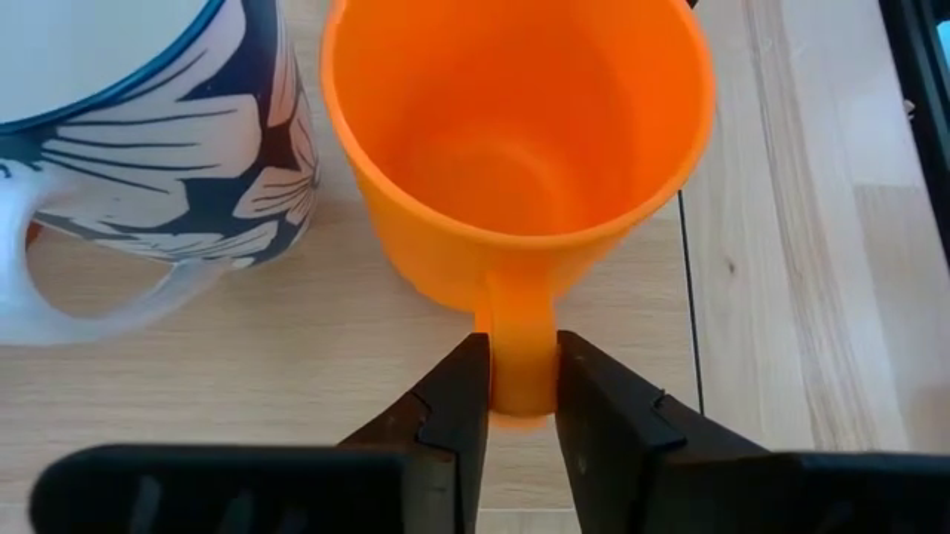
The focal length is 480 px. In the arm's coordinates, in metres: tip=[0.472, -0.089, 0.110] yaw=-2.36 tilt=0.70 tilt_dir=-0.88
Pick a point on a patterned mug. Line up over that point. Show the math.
Patterned mug: pixel (165, 165)
Spot straight below the gripper: (523, 355)
Offset right in the picture ≈ -0.075 m
Offset up in the picture ≈ 0.034 m
Picture right, in the arm's axes = (cos(yaw), sin(yaw)) = (cos(-2.36), sin(-2.36)) = (-0.710, -0.704)
Picture up, in the arm's axes = (-sin(yaw), cos(yaw)) = (0.704, -0.710)
Move = offset right × picture right + offset up × picture up = -0.075 × (-0.710, -0.704) + 0.034 × (0.704, -0.710) = (0.077, 0.029) m
Target = tip + move = (0.472, -0.089) + (0.077, 0.029) = (0.549, -0.060) m
Distance to move = √(0.077² + 0.029²) = 0.082 m
Lined up before the move (within 0.02 m)? 0.082 ≥ 0.02, so no
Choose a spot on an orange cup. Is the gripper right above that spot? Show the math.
Orange cup: pixel (512, 135)
Spot straight below the gripper: (523, 355)
Offset right in the picture ≈ 0.005 m (measured parallel to the ground, though from here the point appears left of the landing spot)
Offset up in the picture ≈ 0.091 m
Picture right, in the arm's axes = (cos(yaw), sin(yaw)) = (cos(-2.36), sin(-2.36)) = (-0.710, -0.704)
Picture up, in the arm's axes = (-sin(yaw), cos(yaw)) = (0.704, -0.710)
Move = offset right × picture right + offset up × picture up = 0.005 × (-0.710, -0.704) + 0.091 × (0.704, -0.710) = (0.061, -0.068) m
Target = tip + move = (0.472, -0.089) + (0.061, -0.068) = (0.533, -0.157) m
Distance to move = √(0.061² + (-0.068)²) = 0.091 m
Lined up (within 0.02 m)? 0.091 ≥ 0.02, so no
